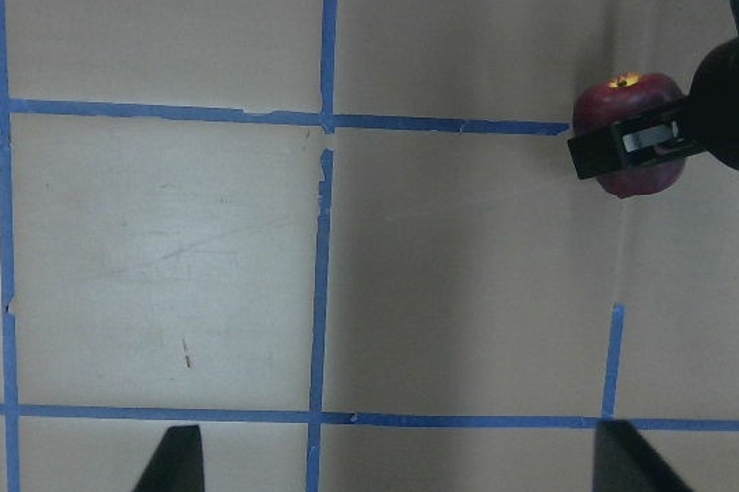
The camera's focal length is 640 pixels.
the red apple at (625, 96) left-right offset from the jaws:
Right: 17.4 cm
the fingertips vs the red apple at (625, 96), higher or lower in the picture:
Lower
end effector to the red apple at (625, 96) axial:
28.5 cm
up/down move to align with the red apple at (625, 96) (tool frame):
Up: 10.0 cm
